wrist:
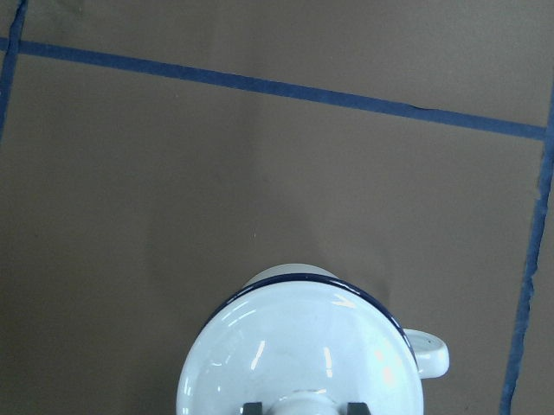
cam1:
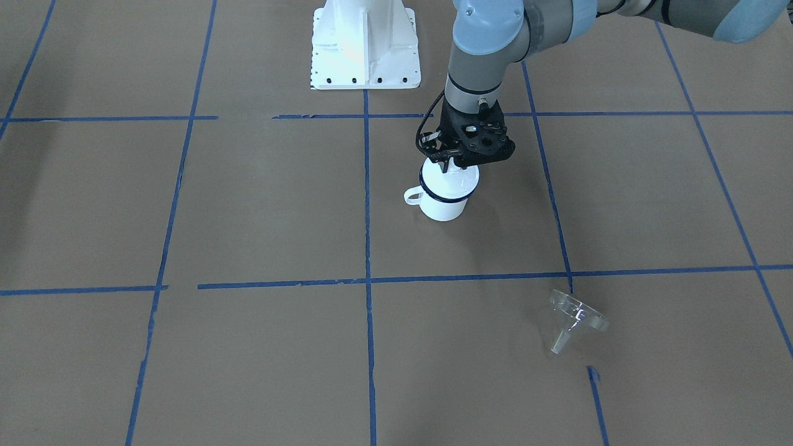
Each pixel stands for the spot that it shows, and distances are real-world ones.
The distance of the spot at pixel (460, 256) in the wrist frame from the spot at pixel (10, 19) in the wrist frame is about 369 mm.
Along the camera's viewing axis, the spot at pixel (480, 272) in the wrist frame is 287 mm out.
